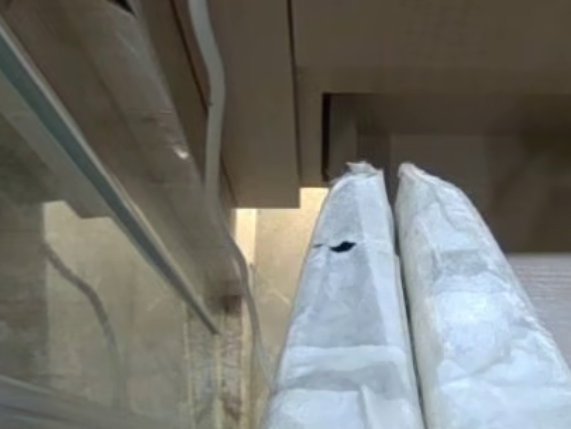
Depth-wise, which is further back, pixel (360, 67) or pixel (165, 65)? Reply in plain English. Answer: It would be pixel (360, 67).
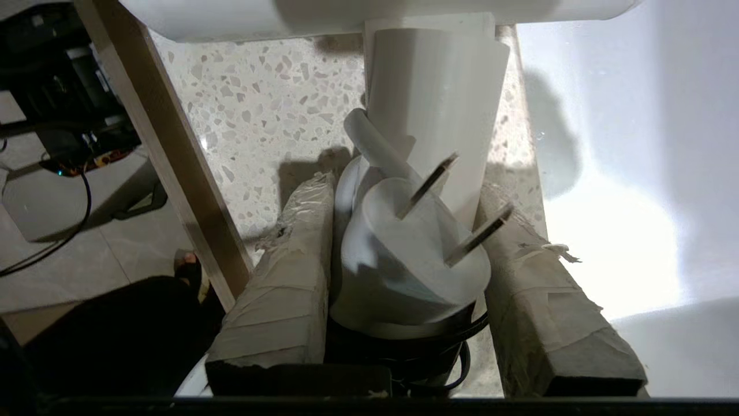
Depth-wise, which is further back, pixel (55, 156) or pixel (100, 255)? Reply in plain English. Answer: It would be pixel (100, 255).
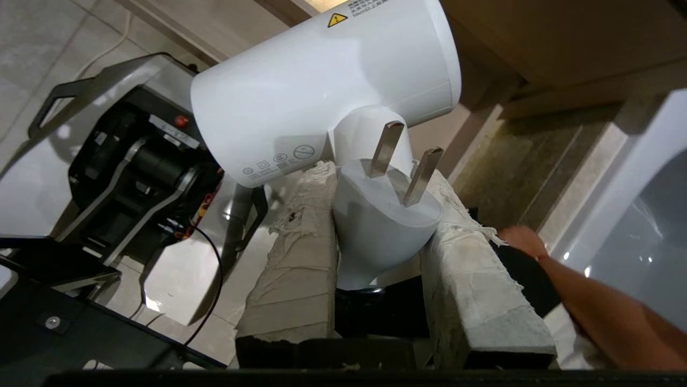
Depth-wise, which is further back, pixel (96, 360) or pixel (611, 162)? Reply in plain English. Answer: It would be pixel (611, 162).
